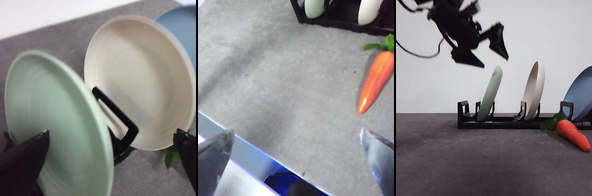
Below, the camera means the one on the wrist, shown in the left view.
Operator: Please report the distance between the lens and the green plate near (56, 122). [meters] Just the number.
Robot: 0.228
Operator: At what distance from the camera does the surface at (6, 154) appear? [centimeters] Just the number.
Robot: 9.9
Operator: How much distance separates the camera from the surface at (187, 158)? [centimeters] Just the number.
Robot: 11.2
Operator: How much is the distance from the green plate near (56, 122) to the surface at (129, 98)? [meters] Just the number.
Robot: 0.133
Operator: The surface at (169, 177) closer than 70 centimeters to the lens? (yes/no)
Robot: Yes
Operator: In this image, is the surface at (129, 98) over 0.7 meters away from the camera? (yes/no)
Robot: No
